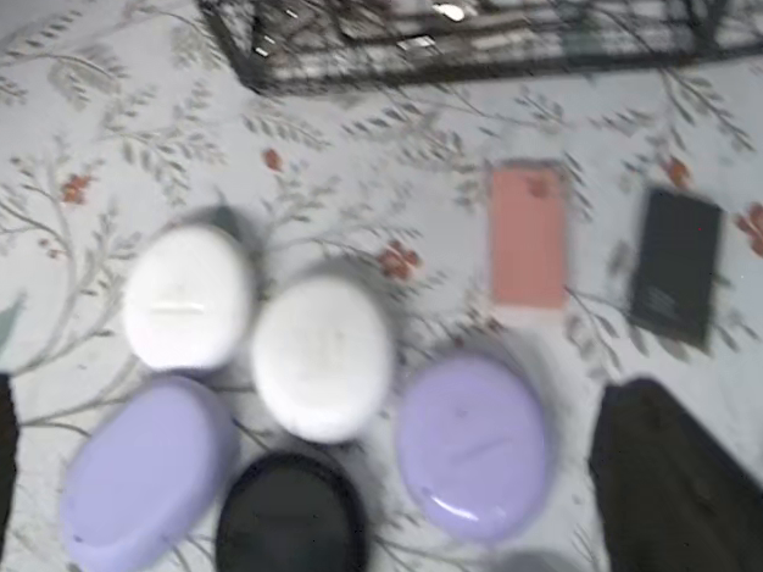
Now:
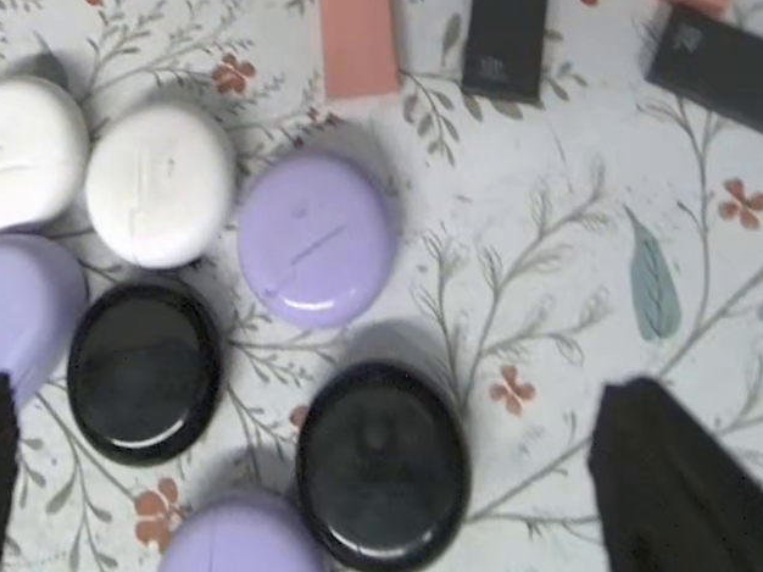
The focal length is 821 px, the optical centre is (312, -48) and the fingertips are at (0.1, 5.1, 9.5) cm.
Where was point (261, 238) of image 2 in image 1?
[420, 432]
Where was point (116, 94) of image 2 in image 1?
[284, 258]
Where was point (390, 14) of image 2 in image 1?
[558, 229]
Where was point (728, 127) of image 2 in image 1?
out of view
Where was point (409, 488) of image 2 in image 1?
out of view
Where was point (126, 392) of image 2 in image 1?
[276, 566]
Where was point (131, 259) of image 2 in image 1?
[287, 426]
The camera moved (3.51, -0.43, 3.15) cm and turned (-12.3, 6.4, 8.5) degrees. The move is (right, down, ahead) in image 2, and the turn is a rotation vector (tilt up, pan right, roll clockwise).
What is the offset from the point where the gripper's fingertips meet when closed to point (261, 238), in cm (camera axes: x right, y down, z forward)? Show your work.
Match in image 1: (420, 432)
Lens distortion: small
Without the rotation = (420, 432) rotated by (12.3, -6.4, -8.5) degrees = (372, 203)
Disparity in x = 372 - 261 = 111 px
Pixels from centre = 372 - 312 = 60 px
Depth = (focal length * move right - pixels from centre * move ahead) / disparity = (821 * 3.51 - 60 * 3.15) / 111 = (2881.71 - 189) / 111 = 2692.71 / 111 = 24.3 cm
Right of the camera ≈ -1.5 cm
Down from the camera ≈ 7.9 cm
Offset = (right, down, depth) - fingertips = (-1.5, 7.9, 24.3) - (0.1, 5.1, 9.5) = (-1.6, 2.8, 14.8) cm
Would closing now pinch that exact spot? no
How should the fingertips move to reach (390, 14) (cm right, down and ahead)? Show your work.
Match in image 1: (558, 229)
Lens distortion: small
Without the rotation = (558, 229) rotated by (12.3, -6.4, -8.5) degrees = (476, 9)
Disparity in x = 476 - 390 = 86 px
Pixels from centre = 476 - 312 = 164 px
Depth = (focal length * move right - pixels from centre * move ahead) / disparity = (821 * 3.51 - 164 * 3.15) / 86 = (2881.71 - 516.6) / 86 = 2365.11 / 86 = 27.5 cm
Right of the camera ≈ 2.6 cm
Down from the camera ≈ 1.9 cm
Offset = (right, down, depth) - fingertips = (2.6, 1.9, 27.5) - (0.1, 5.1, 9.5) = (2.5, -3.2, 18.0) cm
Would closing now pinch that exact spot? no
